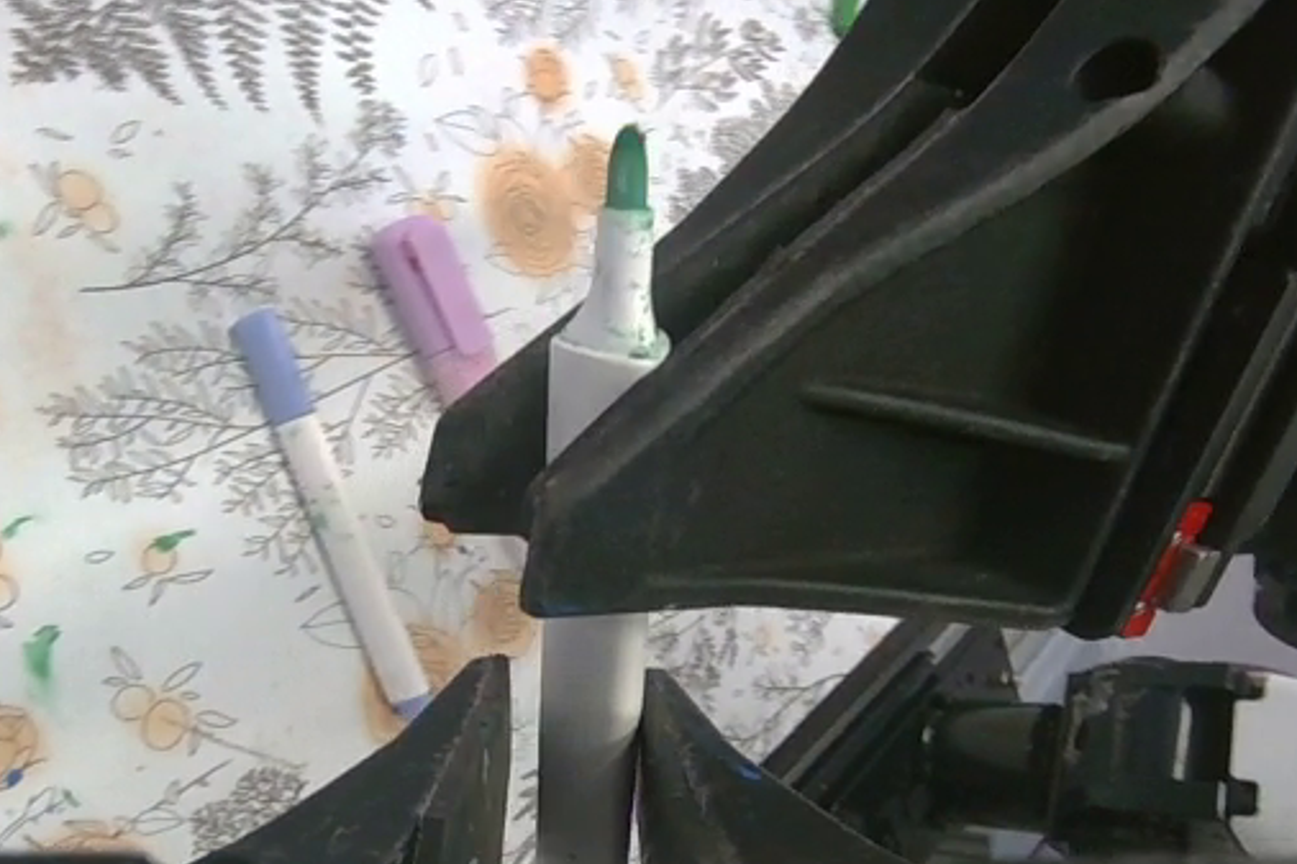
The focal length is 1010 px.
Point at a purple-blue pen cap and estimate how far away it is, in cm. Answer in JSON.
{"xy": [419, 260], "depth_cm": 29.7}
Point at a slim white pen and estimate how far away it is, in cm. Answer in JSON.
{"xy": [257, 334], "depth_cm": 27.0}
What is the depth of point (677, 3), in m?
0.420
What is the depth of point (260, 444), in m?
0.276
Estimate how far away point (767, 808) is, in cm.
9.0
